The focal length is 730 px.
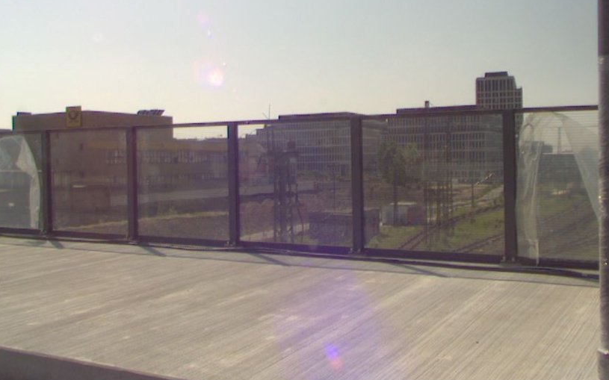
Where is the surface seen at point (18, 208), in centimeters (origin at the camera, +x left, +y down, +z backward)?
(526, 33, -1321)

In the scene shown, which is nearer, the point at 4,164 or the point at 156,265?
the point at 156,265

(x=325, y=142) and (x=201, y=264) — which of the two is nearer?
(x=201, y=264)

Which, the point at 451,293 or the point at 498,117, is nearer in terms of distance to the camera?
the point at 451,293

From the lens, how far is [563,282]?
7.96 m

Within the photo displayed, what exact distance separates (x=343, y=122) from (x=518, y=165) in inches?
94.1

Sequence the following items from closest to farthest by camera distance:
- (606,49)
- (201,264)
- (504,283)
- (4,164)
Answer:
(606,49) → (504,283) → (201,264) → (4,164)

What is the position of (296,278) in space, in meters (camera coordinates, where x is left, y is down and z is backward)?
(0.10, 0.95, -8.28)

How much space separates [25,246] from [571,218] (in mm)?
7908

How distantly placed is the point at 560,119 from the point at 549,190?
806mm

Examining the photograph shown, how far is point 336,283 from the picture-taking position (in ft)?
26.2

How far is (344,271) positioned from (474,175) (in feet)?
6.56

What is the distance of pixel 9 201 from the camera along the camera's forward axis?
13.4 m

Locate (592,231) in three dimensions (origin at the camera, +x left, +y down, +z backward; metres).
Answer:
(-3.28, 0.46, -8.61)

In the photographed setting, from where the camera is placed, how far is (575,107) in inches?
340

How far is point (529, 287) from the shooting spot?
7648 millimetres

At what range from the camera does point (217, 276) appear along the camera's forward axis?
27.9 ft

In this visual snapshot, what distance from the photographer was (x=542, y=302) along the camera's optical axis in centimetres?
693

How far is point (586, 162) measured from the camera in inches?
339

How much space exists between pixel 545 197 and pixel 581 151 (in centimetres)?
65

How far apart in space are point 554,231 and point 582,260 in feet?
1.40

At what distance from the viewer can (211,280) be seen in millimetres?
8246

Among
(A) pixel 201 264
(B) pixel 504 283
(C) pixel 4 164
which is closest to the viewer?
(B) pixel 504 283
